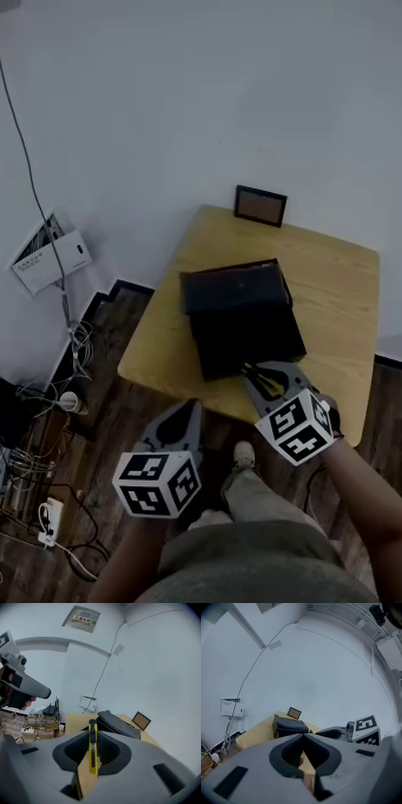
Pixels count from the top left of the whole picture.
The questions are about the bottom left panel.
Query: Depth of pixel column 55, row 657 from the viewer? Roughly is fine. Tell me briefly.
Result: Relative to the camera, pixel column 55, row 657 sits at a depth of 58 cm.
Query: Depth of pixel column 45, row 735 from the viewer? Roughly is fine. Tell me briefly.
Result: Relative to the camera, pixel column 45, row 735 sits at a depth of 61 cm.
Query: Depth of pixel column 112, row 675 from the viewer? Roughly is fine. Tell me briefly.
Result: Relative to the camera, pixel column 112, row 675 sits at a depth of 91 cm.
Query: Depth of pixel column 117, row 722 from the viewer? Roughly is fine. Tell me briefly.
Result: Relative to the camera, pixel column 117, row 722 sits at a depth of 31 cm.
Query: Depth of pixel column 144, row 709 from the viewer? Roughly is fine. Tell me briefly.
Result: Relative to the camera, pixel column 144, row 709 sits at a depth of 48 cm.
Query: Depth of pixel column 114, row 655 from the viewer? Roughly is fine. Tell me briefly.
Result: Relative to the camera, pixel column 114, row 655 sits at a depth of 82 cm.
